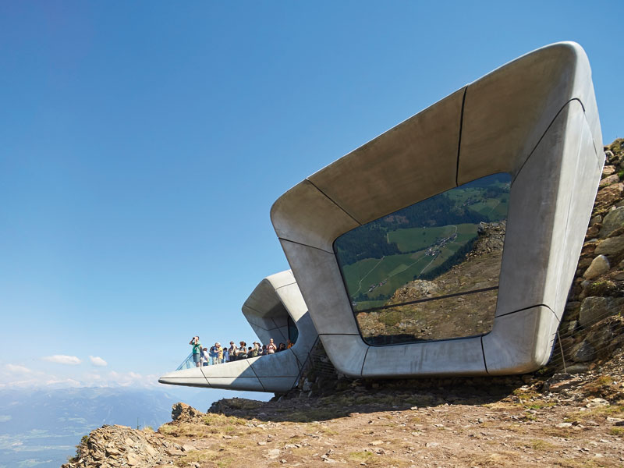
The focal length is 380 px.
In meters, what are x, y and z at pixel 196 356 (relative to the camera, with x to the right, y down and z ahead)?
(-5.26, 5.62, 17.23)

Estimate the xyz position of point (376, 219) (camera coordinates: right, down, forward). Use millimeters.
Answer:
(2173, -487, 12727)

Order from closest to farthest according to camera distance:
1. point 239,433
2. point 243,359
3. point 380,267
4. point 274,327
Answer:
point 239,433, point 380,267, point 243,359, point 274,327

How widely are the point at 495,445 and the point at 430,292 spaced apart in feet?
20.0

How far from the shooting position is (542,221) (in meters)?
8.31

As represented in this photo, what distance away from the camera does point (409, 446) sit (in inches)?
230

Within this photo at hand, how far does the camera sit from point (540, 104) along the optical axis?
861 cm

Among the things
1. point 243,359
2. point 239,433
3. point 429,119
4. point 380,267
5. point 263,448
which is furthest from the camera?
point 243,359

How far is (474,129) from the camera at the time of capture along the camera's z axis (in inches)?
372

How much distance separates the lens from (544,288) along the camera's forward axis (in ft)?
27.3

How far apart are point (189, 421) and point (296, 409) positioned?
322 cm

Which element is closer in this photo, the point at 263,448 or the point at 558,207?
the point at 263,448

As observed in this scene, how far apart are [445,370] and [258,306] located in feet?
54.0

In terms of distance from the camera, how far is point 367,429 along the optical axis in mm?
7457

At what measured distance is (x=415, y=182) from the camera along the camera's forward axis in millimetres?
11250

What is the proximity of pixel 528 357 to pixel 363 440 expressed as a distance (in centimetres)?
453

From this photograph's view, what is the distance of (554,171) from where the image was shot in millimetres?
8109

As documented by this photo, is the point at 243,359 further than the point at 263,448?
Yes

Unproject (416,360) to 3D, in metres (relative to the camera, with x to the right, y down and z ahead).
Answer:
(3.03, 3.69, 10.97)

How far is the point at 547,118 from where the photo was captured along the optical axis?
8430mm

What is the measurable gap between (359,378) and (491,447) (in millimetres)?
7902

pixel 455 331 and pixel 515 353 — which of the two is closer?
pixel 515 353

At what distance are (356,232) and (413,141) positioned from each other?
13.4 ft
